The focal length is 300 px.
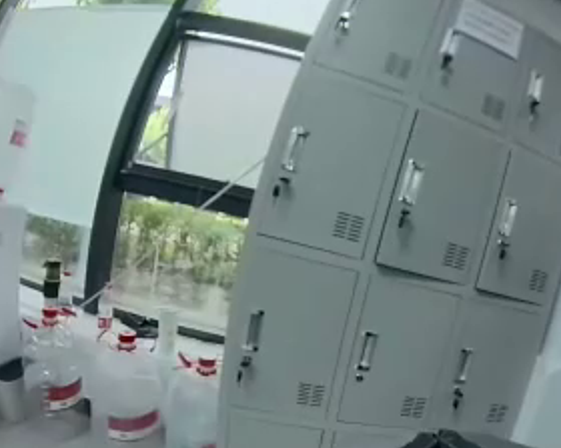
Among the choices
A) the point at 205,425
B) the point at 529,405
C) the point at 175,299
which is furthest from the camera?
the point at 175,299

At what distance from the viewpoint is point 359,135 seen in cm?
75.2

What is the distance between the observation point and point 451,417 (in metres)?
0.659

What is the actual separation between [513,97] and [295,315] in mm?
868

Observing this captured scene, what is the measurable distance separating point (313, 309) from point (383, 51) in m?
0.698

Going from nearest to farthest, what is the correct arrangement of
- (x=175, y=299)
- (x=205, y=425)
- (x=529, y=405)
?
(x=529, y=405)
(x=205, y=425)
(x=175, y=299)

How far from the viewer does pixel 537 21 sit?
3.596 feet

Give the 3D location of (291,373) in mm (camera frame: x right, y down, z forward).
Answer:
(6, 373, 744)

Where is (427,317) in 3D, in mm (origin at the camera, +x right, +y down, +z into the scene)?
(364, 238, 692)

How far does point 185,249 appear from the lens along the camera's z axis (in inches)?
64.92

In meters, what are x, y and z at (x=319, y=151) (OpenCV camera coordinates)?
(0.087, -0.179, 0.765)

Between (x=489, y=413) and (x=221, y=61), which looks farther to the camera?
(x=221, y=61)

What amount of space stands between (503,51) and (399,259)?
71.5cm

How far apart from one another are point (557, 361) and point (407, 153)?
0.766 meters

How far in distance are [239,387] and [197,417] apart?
0.332 meters

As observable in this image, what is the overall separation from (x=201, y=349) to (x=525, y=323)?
4.512 ft

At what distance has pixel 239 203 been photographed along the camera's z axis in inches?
61.22

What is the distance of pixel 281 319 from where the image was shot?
75.5 cm

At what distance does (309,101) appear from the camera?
779 mm

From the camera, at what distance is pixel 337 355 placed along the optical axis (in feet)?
2.386

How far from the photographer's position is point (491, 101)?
2.302ft

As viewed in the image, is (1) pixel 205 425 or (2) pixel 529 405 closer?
(2) pixel 529 405

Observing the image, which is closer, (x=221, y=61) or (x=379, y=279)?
(x=379, y=279)
